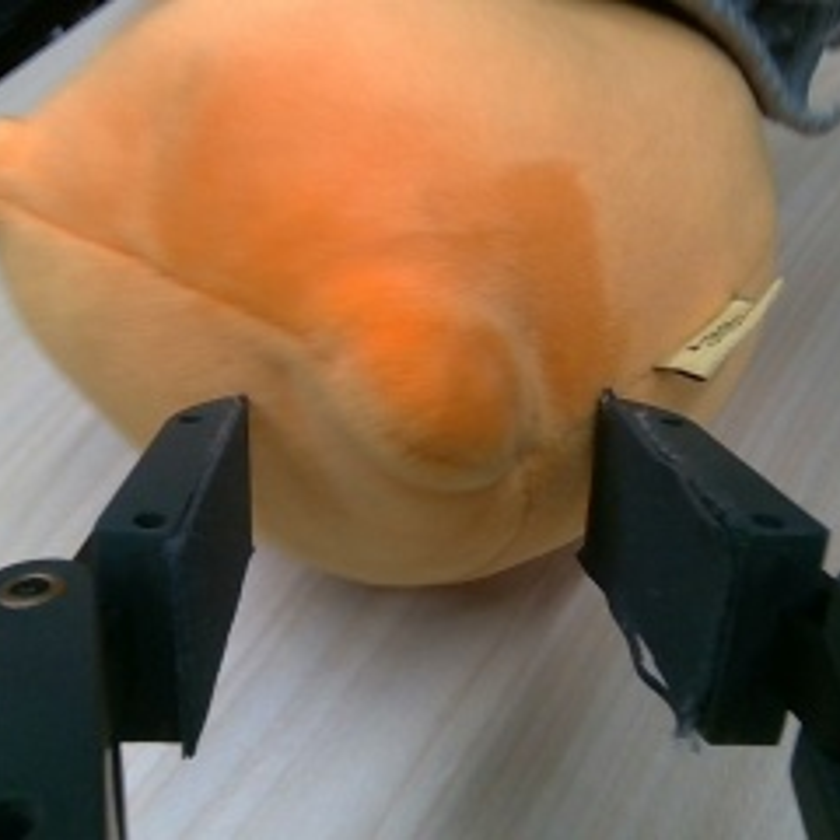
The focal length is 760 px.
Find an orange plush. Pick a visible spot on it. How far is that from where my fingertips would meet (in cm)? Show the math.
Where the fingertips would meet: pixel (425, 470), depth ≈ 11.4 cm
Orange plush: pixel (390, 215), depth ≈ 11.2 cm
Ahead = object depth - fingertip depth = 11.2 - 11.4 = -0.2 cm
Right of the fingertips ≈ -0.5 cm
Down from the fingertips ≈ -3.8 cm
Straight-line distance = √(ahead² + right² + down²) = √((-0.2)² + (-0.5)² + (-3.8)²) = 3.8 cm
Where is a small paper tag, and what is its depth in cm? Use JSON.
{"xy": [698, 358], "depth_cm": 11.0}
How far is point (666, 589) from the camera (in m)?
0.082
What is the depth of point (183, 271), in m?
0.119
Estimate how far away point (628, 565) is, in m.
0.092
